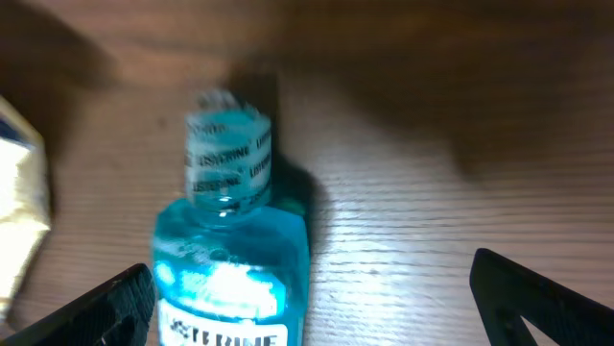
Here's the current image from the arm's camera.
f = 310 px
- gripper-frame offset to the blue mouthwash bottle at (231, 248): 2.5 cm to the left, 0.2 cm up, 1.5 cm forward
